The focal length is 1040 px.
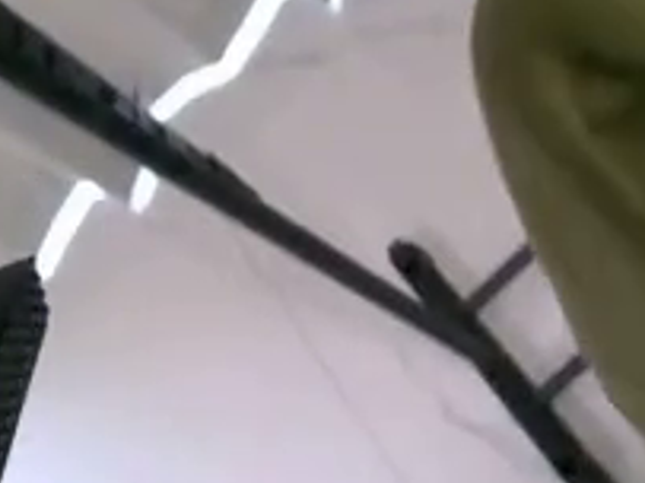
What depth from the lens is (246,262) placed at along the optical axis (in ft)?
4.610

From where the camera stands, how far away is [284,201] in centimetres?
140.5

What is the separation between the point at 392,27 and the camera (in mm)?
1419

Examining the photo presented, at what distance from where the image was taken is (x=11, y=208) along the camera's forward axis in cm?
155.9

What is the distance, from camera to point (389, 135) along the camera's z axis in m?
1.357

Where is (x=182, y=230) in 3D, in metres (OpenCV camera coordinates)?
(-0.196, -0.014, 1.485)

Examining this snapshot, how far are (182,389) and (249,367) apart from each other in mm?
108

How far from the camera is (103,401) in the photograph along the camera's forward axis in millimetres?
1452

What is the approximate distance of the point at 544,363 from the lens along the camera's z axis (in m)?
1.122

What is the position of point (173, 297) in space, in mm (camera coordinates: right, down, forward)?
(-206, 79, 1451)

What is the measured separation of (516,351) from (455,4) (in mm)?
483

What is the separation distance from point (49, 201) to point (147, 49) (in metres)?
0.282

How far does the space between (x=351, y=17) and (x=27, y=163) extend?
504mm

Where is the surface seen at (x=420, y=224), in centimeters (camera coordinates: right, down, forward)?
(12.2, -2.0, 128.0)

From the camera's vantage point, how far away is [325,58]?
146.3 centimetres

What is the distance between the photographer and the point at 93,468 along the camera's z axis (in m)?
1.421
